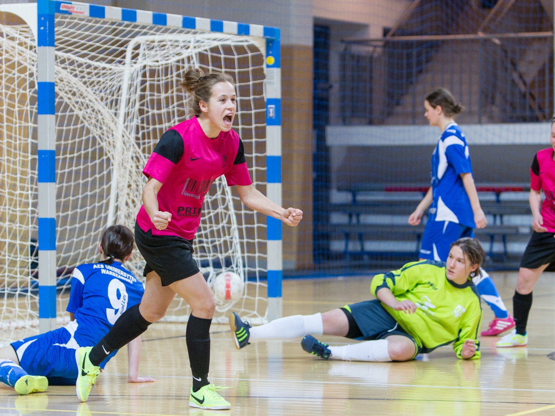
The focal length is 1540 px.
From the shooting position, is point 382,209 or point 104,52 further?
point 382,209

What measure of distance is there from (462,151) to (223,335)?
2.19m

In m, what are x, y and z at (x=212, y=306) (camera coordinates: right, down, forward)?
(-0.25, 0.39, 6.05)

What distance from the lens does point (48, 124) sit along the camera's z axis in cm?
821

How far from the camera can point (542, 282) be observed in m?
17.5

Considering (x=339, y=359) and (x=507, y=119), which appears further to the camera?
(x=507, y=119)

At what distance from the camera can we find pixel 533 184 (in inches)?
359

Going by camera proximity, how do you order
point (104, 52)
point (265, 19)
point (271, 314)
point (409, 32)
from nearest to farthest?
point (271, 314), point (104, 52), point (265, 19), point (409, 32)

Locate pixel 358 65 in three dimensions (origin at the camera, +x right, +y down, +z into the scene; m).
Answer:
(1.20, -2.09, 22.61)

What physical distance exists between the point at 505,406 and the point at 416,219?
398 cm

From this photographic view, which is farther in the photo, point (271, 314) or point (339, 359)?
point (271, 314)

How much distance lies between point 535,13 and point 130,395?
1914 centimetres

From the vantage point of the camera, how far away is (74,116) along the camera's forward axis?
48.7 feet

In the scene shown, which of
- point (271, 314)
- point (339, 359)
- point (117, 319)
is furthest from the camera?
point (271, 314)

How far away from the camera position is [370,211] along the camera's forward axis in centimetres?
2214

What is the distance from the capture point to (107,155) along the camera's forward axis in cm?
1263

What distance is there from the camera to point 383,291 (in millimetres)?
8142

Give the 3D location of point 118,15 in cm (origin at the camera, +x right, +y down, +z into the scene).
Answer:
(-91, -110, 881)

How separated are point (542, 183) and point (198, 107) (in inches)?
142

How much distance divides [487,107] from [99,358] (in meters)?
17.0

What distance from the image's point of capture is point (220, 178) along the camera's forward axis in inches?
510

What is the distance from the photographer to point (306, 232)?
69.8ft

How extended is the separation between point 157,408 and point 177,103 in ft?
24.7
